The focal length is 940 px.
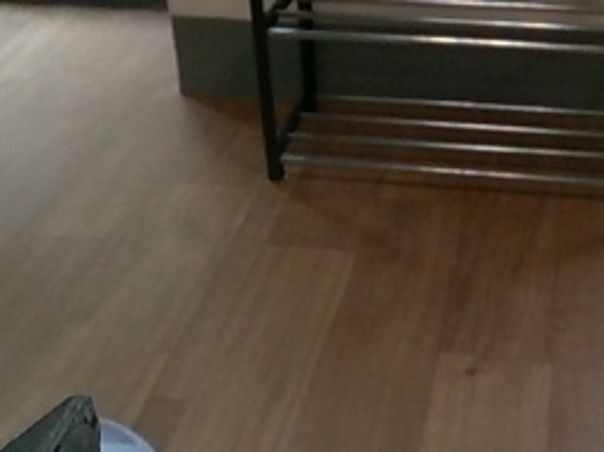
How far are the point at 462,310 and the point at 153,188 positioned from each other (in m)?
0.439

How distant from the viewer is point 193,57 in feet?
4.616

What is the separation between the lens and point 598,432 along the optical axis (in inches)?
30.85

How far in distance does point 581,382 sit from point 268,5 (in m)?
0.726

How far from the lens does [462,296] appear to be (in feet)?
3.127

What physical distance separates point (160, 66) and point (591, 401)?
0.926 m

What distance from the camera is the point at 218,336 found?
92.6cm

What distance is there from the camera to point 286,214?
1104 millimetres

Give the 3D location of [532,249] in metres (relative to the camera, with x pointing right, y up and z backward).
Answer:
(0.257, -0.026, -1.016)

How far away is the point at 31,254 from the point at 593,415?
630 mm

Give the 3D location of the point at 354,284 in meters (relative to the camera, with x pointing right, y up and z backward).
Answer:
(0.057, -0.061, -0.985)

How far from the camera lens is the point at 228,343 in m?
0.918

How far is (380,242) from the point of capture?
1045 mm

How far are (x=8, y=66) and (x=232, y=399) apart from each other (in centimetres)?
86.8

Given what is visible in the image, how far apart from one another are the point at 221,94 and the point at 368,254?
48.0 centimetres

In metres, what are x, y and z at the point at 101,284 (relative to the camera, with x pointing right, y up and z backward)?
(-0.207, -0.061, -1.011)

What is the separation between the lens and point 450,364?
86.9 cm

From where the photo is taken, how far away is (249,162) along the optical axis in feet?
3.988
